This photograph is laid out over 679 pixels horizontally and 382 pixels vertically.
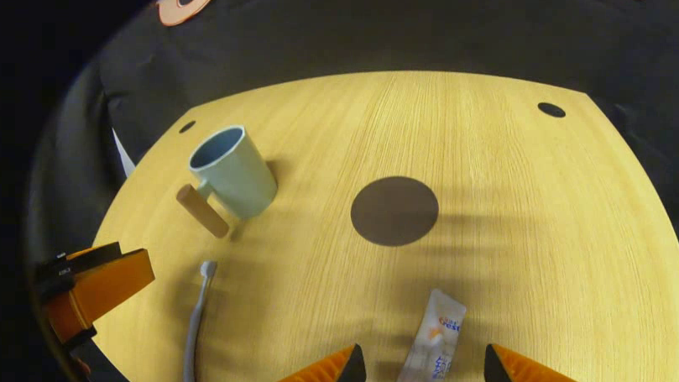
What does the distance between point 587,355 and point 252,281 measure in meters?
0.33

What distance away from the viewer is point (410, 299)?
19.4 centimetres

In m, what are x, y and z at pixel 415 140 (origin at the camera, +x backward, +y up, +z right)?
(-0.333, 0.076, 0.095)

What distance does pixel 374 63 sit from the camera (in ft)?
1.52

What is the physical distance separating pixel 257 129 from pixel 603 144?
1.913 ft

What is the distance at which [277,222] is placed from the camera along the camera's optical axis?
295 millimetres

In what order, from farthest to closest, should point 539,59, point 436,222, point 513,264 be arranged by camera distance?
point 539,59 > point 436,222 > point 513,264

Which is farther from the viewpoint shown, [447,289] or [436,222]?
[436,222]

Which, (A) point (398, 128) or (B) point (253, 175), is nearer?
(B) point (253, 175)

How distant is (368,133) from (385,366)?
1.051 ft

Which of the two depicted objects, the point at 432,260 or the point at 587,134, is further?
the point at 587,134

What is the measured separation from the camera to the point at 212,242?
308mm

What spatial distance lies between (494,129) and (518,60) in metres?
0.18

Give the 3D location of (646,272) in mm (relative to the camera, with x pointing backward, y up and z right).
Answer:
(-121, -78, 306)

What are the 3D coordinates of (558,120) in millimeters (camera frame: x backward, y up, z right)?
(-311, 151, 329)

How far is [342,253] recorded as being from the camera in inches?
9.58

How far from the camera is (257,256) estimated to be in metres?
0.27

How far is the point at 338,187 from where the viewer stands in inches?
12.04

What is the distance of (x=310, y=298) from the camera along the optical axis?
0.724 ft

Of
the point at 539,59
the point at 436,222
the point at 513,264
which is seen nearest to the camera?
the point at 513,264

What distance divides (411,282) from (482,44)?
43.4 centimetres

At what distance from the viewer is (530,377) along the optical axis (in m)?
0.07

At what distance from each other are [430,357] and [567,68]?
1.713 ft
